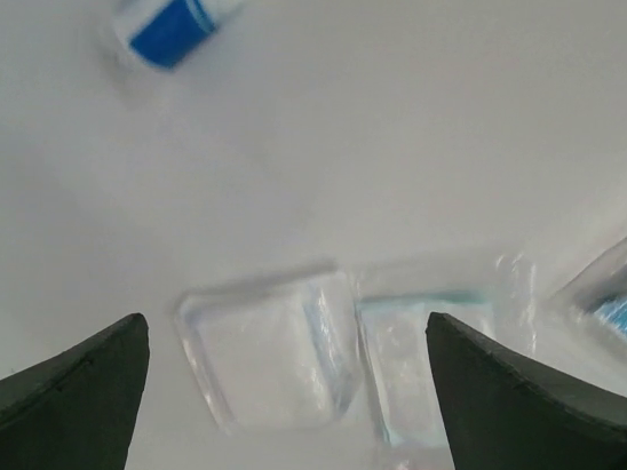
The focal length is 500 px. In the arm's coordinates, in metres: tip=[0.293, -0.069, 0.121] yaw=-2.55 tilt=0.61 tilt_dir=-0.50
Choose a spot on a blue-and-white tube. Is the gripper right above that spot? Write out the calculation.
Blue-and-white tube: at (167, 17)
Spot straight below the gripper: (356, 228)
Gap right in the picture ≈ -0.079 m
Gap up in the picture ≈ 0.095 m
Picture right, in the arm's axes = (cos(yaw), sin(yaw)) = (cos(-2.55), sin(-2.55)) = (-0.830, -0.558)
Picture up, in the arm's axes = (-sin(yaw), cos(yaw)) = (0.558, -0.830)
Move = gap right × picture right + gap up × picture up = -0.079 × (-0.830, -0.558) + 0.095 × (0.558, -0.830) = (0.119, -0.035) m
New position = tip + move = (0.293, -0.069) + (0.119, -0.035) = (0.412, -0.104) m
Length of the move = √(0.119² + (-0.035)²) = 0.124 m
Lined up (within 0.02 m)? 0.124 ≥ 0.02, so no
